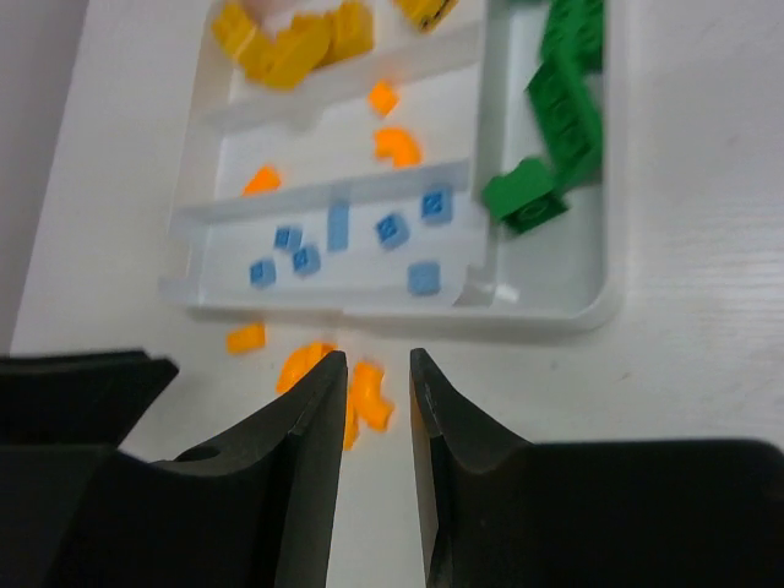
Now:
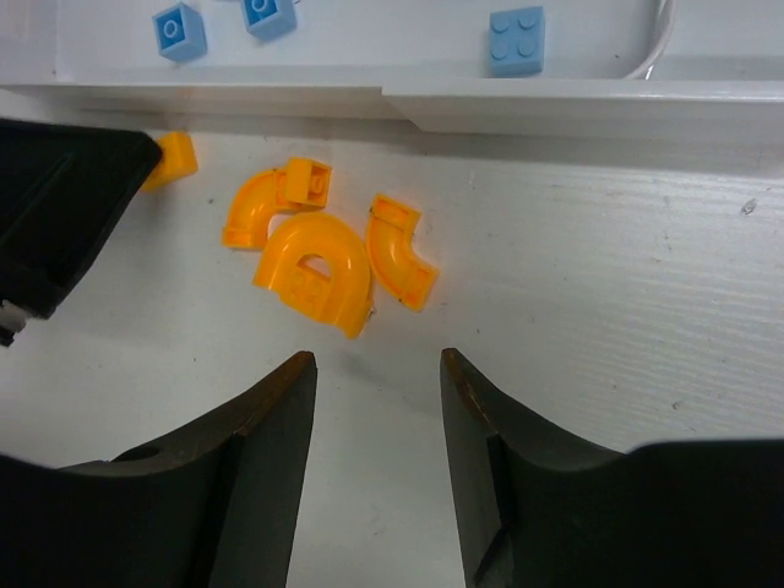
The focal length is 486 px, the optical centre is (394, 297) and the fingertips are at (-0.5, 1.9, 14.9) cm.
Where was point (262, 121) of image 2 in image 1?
[302, 318]
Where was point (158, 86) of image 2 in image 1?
[248, 305]
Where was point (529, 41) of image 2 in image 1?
[427, 279]
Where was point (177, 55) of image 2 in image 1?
[259, 286]
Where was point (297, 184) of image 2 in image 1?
[315, 357]
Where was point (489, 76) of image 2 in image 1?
[416, 294]
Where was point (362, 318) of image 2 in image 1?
[352, 437]
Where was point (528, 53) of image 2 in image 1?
[427, 285]
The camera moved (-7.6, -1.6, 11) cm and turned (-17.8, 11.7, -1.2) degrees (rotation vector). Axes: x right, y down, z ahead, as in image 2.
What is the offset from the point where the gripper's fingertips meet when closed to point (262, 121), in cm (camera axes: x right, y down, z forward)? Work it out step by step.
Same point in image 1: (302, 318)
Lens distortion: small
Corrected for the turn = (302, 318) rotated by (17.8, -11.7, 1.2) degrees = (188, 156)
Disparity in x = 188 - 262 = -74 px
Pixels from centre = 188 - 394 = -206 px
Depth = (focal length × move right - pixels from centre × move ahead) / disparity = (486 × (-7.6) - (-206) × 11) / (-74) = (-3693.6 - (-2266)) / (-74) = -1427.6 / (-74) = 19.3 cm
Right of the camera = (x - centre x) × depth / focal length = (262 - 394) × 19.3 / 486 = -5.2 cm
Down from the camera = (y - centre y) × depth / focal length = (121 - 297) × 19.3 / 486 = -7.0 cm
Offset = (right, down, depth) - fingertips = (-5.2, -7.0, 19.3) - (-0.5, 1.9, 14.9) = (-4.7, -8.9, 4.4) cm
Between the fingers? no
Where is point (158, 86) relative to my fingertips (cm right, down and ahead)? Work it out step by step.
Same point in image 1: (248, 305)
Lens distortion: too large to triangulate
Depth by eye ≈ 16.6 cm
Right of the camera ≈ -8.2 cm
Down from the camera ≈ -7.3 cm
Offset = (right, down, depth) - fingertips = (-8.2, -7.3, 16.6) - (-0.5, 1.9, 14.9) = (-7.7, -9.2, 1.7) cm
Between the fingers? no
